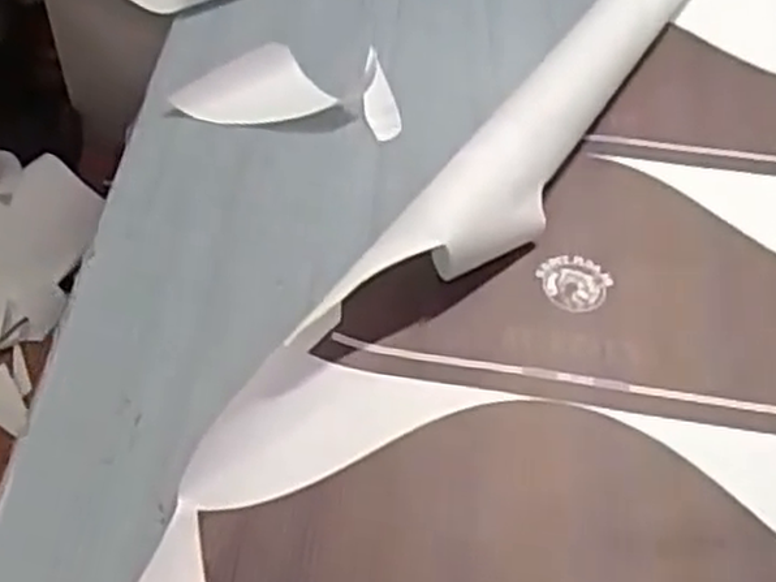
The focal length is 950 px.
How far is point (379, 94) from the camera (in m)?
1.074
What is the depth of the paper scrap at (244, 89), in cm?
108.0
